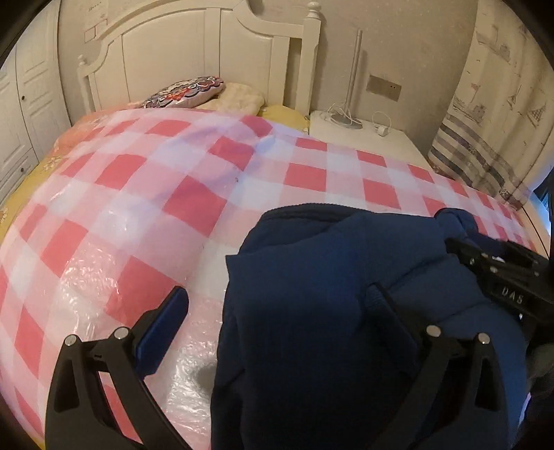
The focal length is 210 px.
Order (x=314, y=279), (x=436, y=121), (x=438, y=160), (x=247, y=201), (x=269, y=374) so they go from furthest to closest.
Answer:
1. (x=436, y=121)
2. (x=438, y=160)
3. (x=247, y=201)
4. (x=314, y=279)
5. (x=269, y=374)

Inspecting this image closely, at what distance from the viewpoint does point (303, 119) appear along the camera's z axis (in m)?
0.819

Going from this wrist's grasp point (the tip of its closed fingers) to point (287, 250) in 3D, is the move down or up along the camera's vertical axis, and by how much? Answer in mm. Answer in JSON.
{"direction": "up", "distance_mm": 22}

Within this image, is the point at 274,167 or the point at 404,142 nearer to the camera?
the point at 274,167

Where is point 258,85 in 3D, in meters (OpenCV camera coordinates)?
(-0.081, -0.668, 0.840)

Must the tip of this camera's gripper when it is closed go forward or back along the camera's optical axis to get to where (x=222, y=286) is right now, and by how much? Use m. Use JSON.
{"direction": "forward", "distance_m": 0.048}

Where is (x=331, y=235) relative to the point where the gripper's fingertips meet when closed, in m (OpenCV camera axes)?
(0.034, -0.030, -0.004)

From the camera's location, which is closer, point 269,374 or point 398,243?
point 269,374

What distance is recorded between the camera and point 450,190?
316 mm

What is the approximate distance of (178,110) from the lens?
1.024ft

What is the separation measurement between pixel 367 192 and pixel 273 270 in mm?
221

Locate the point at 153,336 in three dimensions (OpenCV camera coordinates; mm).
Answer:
(-50, 44, 69)

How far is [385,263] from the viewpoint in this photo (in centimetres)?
11.5

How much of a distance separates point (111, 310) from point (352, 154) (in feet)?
1.299

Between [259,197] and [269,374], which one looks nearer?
[269,374]

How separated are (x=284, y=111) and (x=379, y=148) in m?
0.426

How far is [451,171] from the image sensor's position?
2.119 feet

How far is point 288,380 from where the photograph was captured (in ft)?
0.255

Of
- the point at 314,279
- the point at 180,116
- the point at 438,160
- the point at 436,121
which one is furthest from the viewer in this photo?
the point at 436,121

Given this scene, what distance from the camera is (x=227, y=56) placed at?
2.413 feet

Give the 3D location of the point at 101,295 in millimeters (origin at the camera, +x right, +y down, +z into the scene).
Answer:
(-139, 54, 122)

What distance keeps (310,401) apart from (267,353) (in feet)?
0.103

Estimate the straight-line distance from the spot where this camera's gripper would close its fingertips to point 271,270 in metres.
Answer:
0.023

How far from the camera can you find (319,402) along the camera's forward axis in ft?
0.232

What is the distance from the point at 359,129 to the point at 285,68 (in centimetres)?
43.0

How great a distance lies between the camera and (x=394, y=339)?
0.229ft

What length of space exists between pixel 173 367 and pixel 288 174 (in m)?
0.263
